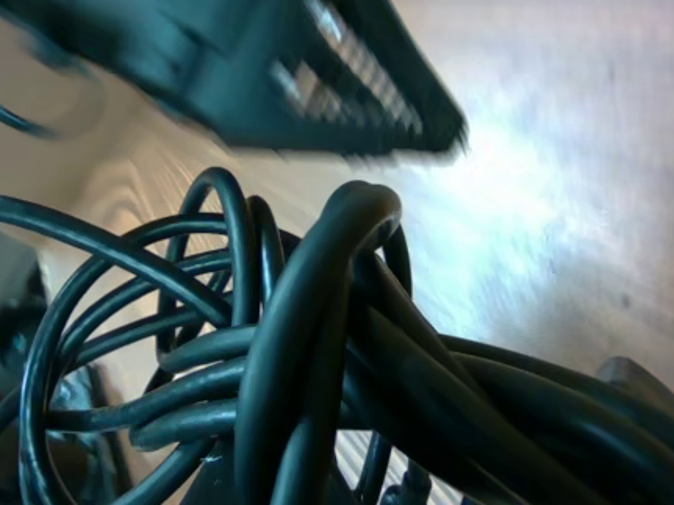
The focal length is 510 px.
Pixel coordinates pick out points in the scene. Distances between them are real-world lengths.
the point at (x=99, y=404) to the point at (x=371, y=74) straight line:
0.46 m.
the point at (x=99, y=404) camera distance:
0.49 m.
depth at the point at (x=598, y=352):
0.26 m.
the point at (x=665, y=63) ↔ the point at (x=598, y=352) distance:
0.17 m.
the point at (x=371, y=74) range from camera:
0.15 m.
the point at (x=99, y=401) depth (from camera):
0.49 m.
